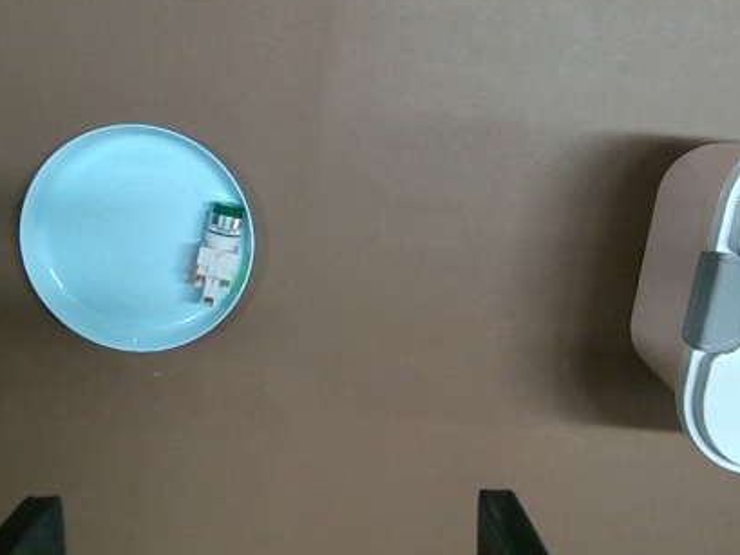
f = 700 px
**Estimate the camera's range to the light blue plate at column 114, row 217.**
About 22.3 inches

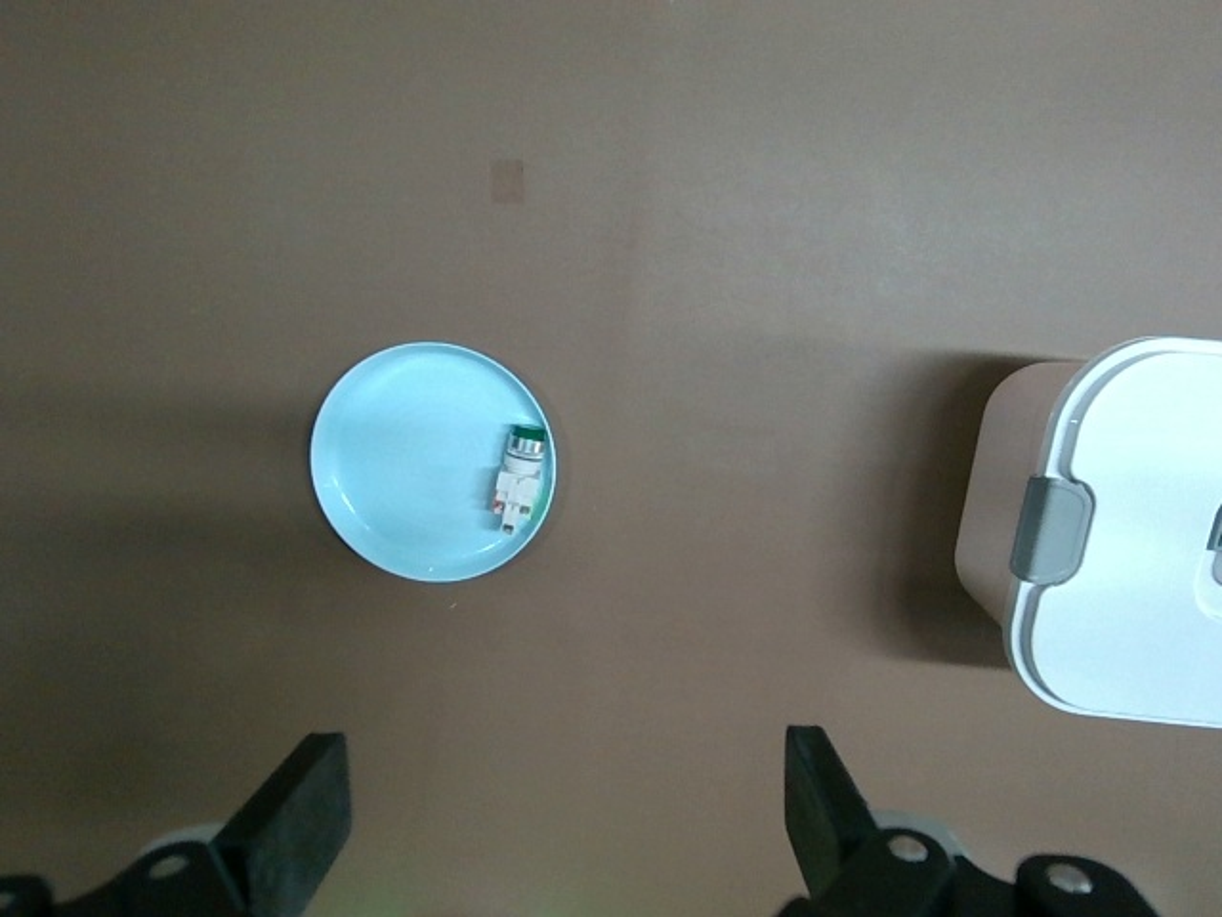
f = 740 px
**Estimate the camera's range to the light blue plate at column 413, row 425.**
About 22.3 inches

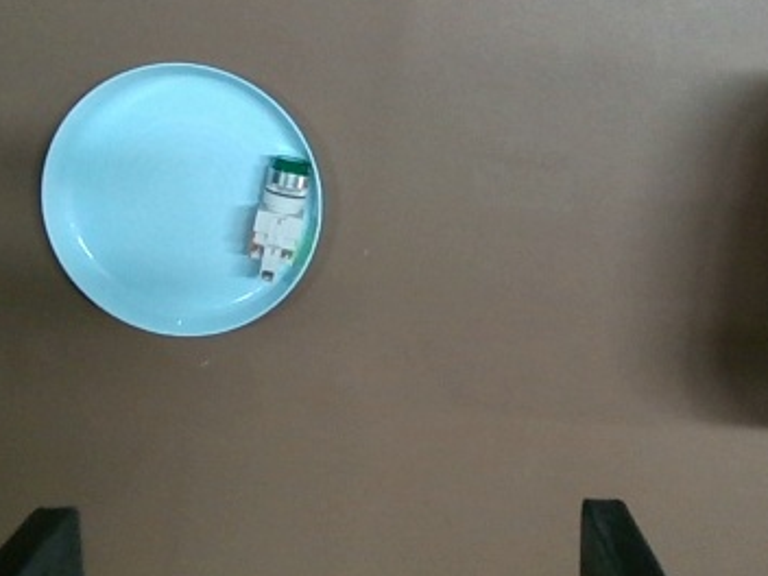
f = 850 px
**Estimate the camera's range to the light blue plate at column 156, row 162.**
About 22.4 inches

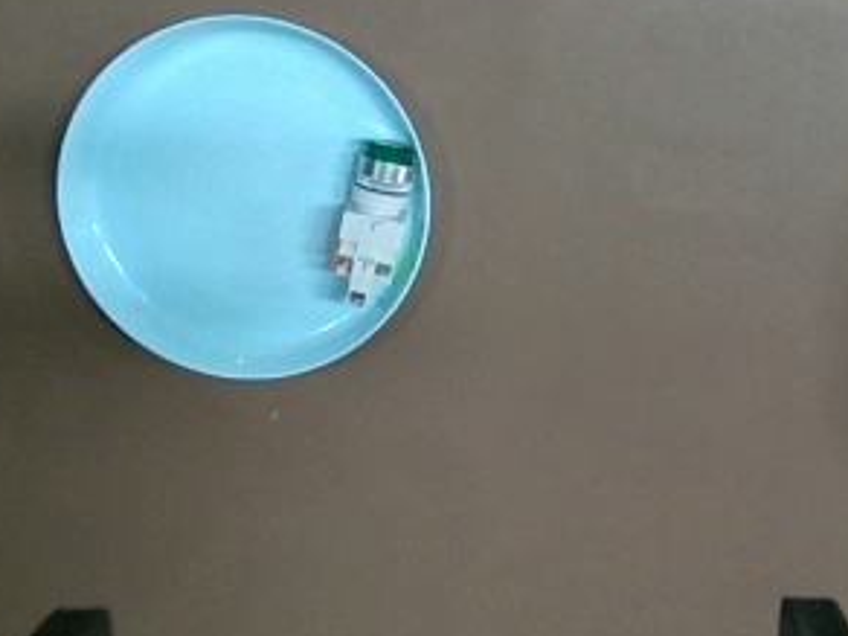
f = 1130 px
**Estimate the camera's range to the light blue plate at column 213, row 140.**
About 22.3 inches

